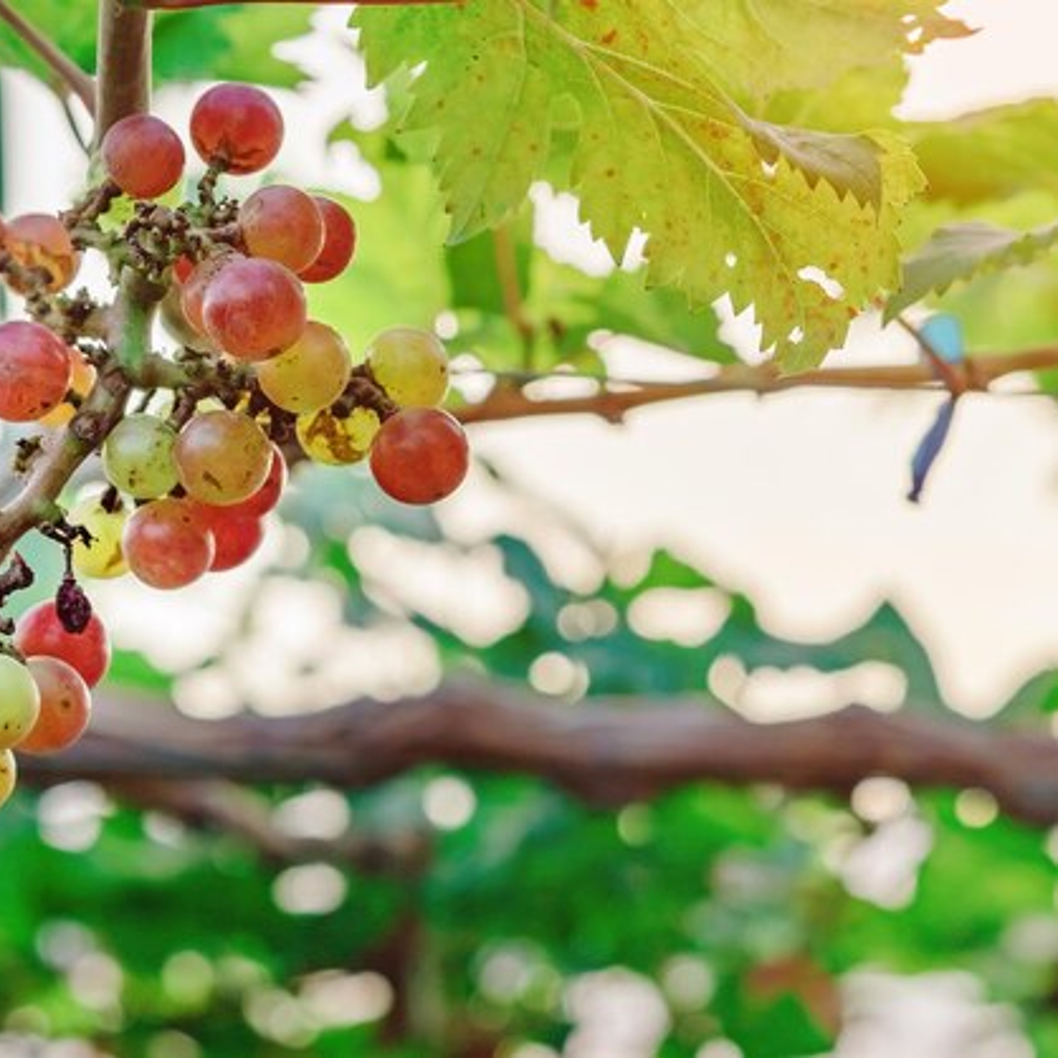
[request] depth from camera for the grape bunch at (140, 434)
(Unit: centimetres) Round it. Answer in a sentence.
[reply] In camera coordinates, the grape bunch at (140, 434) has a depth of 55 centimetres.
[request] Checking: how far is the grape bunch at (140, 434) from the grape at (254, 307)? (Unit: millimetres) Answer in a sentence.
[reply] The distance separating the grape bunch at (140, 434) and the grape at (254, 307) is roughly 32 millimetres.
